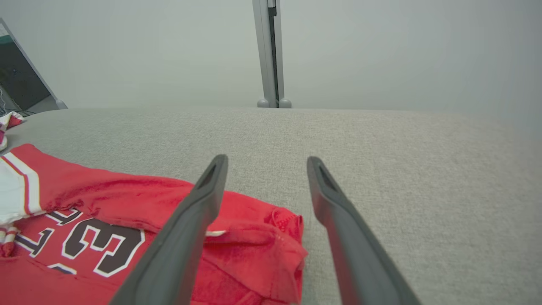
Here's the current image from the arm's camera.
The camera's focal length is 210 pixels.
Quick sanity check: the point at (228, 25) more than 80 cm out from the camera? Reply YES or NO.
Answer: NO
The point at (286, 280) and the point at (264, 51): which of them is farther from the lens?
Answer: The point at (264, 51)
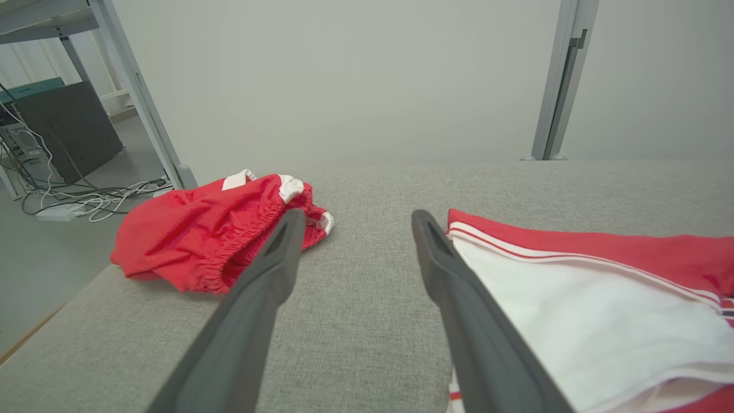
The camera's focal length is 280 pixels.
Quick sanity check: the point at (485, 149) more than 95 cm out from the camera? Reply YES or NO.
Answer: NO
The point at (575, 149) and the point at (565, 203): which of them is farther from the lens?
Answer: The point at (575, 149)
